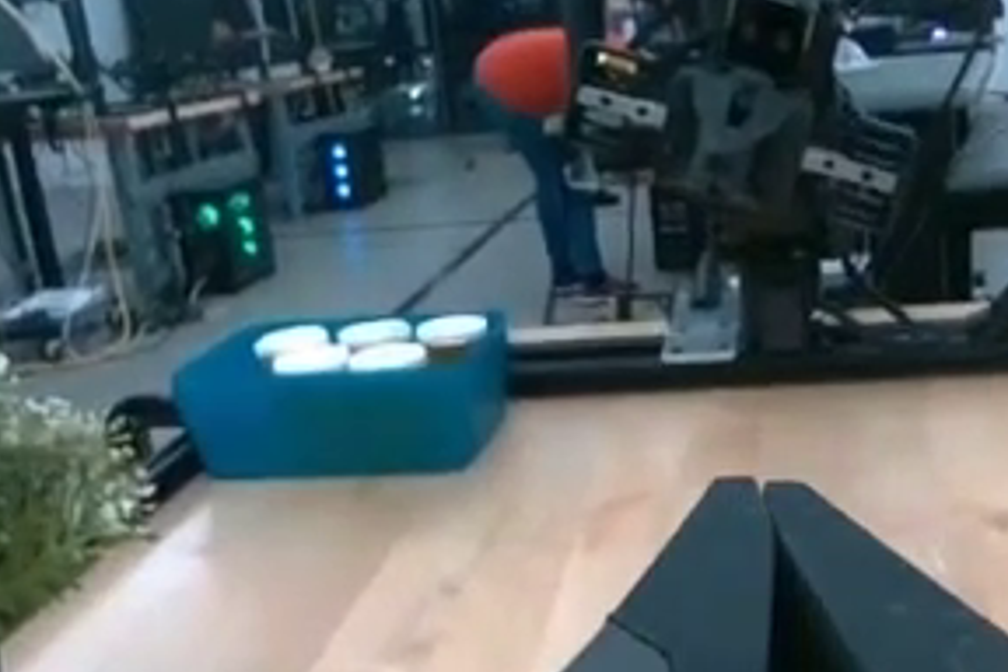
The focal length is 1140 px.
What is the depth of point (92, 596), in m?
0.549
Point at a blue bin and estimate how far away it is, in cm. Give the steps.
Pixel: (348, 421)
Opposite edges: (176, 401), (505, 395)
Size in pixels = sqrt((505 - 176)^2 + (401 - 395)^2) = 329 px
Actual size: about 19.3 cm
Depth = focal length * actual size / size in pixels = 1140 * 19.3 / 329 = 66.9 cm
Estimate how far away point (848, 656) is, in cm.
7.2
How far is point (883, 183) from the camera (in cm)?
59.0
